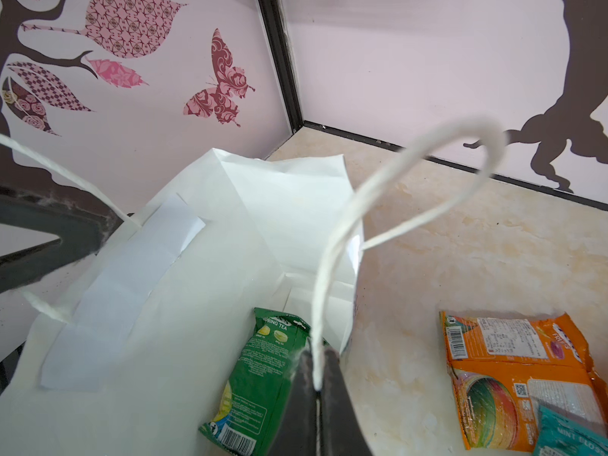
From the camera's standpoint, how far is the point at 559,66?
1.167 feet

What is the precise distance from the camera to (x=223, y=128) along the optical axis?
61.6cm

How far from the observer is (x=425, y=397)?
0.31 m

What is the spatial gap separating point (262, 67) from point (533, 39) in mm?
538

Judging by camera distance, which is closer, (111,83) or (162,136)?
(111,83)

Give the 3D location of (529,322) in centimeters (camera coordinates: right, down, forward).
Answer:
(28.1, 10.9, 30.7)

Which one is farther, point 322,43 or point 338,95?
point 338,95

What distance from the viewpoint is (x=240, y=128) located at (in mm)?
651

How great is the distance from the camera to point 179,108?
52.8cm

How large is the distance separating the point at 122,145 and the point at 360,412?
558mm

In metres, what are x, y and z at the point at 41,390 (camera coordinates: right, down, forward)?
(-0.154, 0.090, 0.164)

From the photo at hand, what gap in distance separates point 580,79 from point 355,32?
386 millimetres

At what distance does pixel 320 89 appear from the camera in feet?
2.13

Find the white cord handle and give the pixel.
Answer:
(340, 228)

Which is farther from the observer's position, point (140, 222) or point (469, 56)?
point (469, 56)

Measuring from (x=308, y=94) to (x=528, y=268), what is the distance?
1.994ft

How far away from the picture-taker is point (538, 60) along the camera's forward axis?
1.197ft

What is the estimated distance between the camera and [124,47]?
42.8 centimetres
